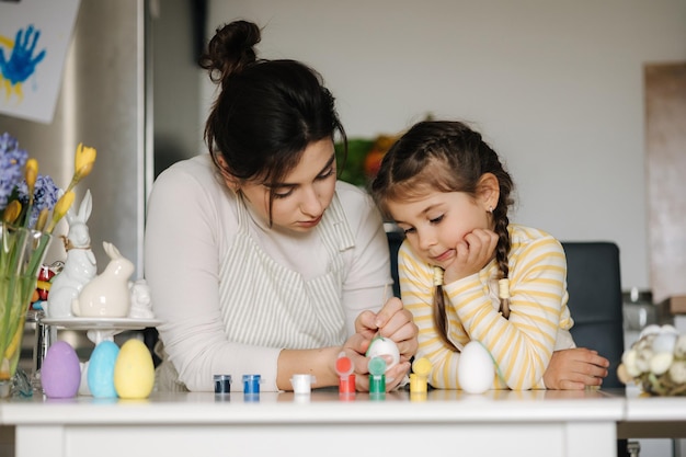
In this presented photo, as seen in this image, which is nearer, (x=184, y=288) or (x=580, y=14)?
(x=184, y=288)

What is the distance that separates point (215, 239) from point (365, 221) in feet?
1.03

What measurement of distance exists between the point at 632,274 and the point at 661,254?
127 millimetres

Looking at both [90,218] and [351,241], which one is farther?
[90,218]

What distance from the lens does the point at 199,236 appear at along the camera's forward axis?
152 cm

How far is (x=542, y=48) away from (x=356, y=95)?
0.74 m

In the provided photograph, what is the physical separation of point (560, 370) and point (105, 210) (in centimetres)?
160

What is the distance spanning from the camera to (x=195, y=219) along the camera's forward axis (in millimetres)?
1529

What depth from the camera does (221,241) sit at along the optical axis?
159 centimetres

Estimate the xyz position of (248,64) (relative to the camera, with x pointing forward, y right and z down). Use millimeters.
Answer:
(1611, -173, -300)

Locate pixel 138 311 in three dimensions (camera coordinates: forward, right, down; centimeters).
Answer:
(119, -28, 11)

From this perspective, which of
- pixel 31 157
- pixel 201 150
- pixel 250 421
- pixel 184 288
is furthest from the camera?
pixel 201 150

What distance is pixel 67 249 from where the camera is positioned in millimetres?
1264

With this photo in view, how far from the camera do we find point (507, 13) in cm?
343

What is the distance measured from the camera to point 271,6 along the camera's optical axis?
3.50 meters

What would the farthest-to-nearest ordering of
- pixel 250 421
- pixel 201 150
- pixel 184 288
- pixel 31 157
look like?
pixel 201 150, pixel 31 157, pixel 184 288, pixel 250 421

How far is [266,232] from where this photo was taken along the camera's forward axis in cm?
167

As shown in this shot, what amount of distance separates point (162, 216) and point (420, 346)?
0.50 meters

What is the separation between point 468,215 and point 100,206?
141 cm

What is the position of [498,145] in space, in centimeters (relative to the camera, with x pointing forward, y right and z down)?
(340, 60, -32)

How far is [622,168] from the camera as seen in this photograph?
11.0 ft

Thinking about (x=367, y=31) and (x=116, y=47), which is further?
(x=367, y=31)

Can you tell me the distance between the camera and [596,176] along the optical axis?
3.37 meters
